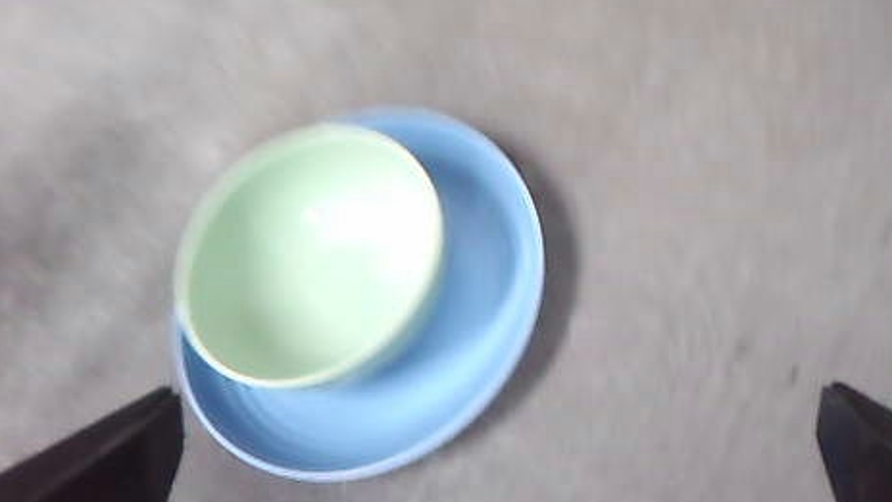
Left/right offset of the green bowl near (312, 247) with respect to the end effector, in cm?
Probably 10.4 centimeters to the left.
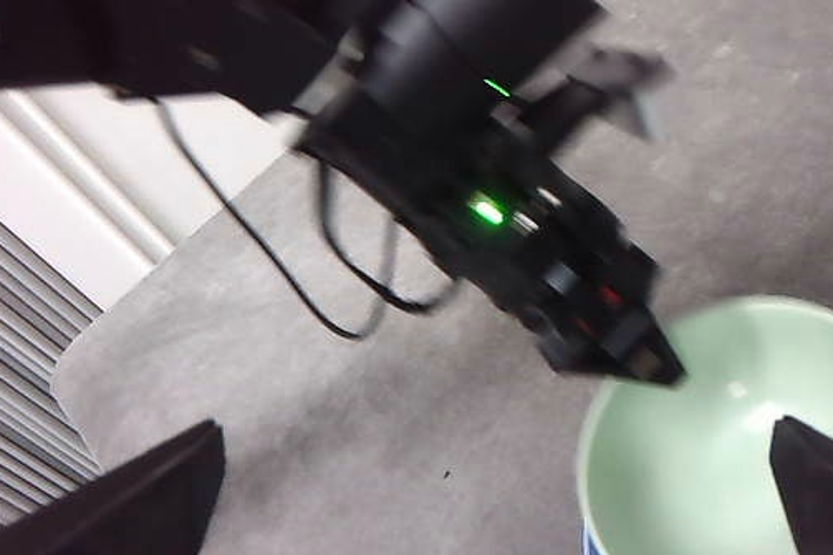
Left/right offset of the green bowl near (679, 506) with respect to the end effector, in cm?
Probably 7.8 centimeters to the right.
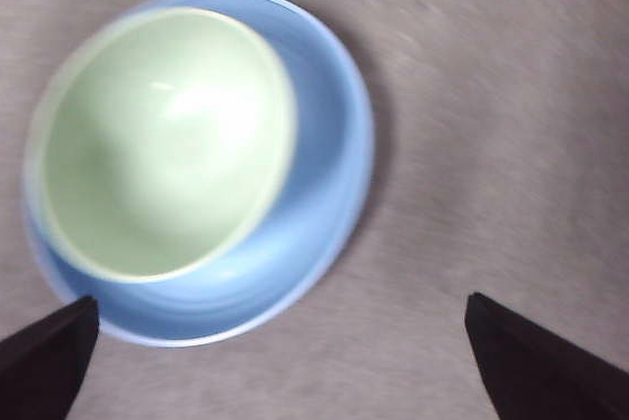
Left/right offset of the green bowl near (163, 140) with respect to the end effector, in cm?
Probably 7.1 centimeters to the left.
